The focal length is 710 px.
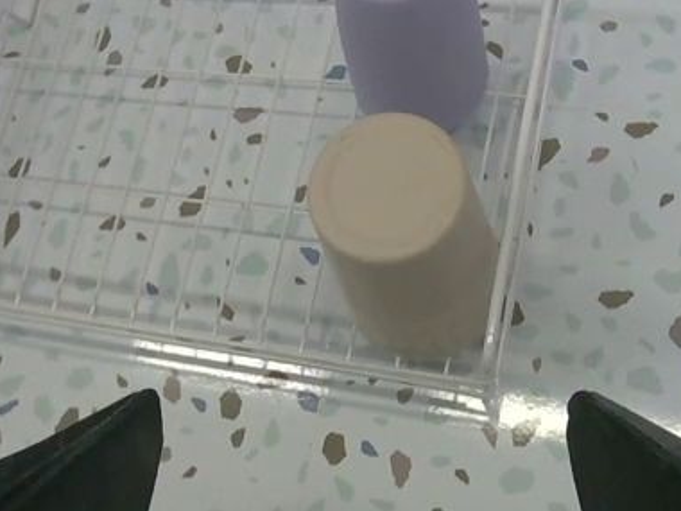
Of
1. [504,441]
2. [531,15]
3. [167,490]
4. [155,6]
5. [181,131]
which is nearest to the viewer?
[504,441]

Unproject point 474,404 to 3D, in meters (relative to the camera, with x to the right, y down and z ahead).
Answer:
(0.077, 0.086, 0.400)

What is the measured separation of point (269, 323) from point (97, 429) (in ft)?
1.062

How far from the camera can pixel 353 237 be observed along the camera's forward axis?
0.846ft

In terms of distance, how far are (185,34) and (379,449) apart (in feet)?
1.064

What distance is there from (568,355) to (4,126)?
0.430 metres

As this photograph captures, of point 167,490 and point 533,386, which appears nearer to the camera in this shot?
point 533,386

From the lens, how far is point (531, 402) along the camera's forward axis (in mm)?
393

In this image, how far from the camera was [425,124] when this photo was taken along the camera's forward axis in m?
0.266

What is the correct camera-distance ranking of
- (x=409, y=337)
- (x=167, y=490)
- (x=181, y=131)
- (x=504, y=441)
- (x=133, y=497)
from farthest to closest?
1. (x=181, y=131)
2. (x=167, y=490)
3. (x=504, y=441)
4. (x=409, y=337)
5. (x=133, y=497)

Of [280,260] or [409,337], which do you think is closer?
[409,337]

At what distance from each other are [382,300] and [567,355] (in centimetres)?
16.1

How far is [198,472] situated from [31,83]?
1.044 feet

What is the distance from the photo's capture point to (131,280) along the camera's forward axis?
473 millimetres

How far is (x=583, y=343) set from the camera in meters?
0.397

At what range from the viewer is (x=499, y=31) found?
47.1cm

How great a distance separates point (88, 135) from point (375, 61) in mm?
254

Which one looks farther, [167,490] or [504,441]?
[167,490]

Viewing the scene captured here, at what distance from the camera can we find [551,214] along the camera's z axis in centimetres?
42.5

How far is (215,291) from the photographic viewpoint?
1.500 ft

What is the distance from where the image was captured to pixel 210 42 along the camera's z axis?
518 mm

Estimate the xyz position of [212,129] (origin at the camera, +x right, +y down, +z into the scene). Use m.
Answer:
(-0.087, -0.085, 0.495)

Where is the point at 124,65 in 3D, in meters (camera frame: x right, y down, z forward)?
(-0.155, -0.136, 0.528)
